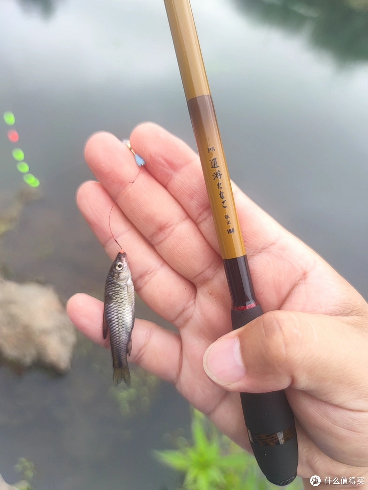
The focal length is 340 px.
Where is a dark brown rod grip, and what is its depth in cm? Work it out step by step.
Pixel: (269, 405)
Edge pixels: (233, 259), (282, 485)
Size in the image = sqrt((282 - 233)^2 + (485 - 259)^2) = 231 px
Physical size: about 9.5 cm
Distance from the camera = focal length * physical size / size in the image = 340 * 9.5 / 231 = 14.0 cm
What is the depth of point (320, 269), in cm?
16.6
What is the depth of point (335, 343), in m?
0.127
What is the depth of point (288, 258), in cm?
16.7
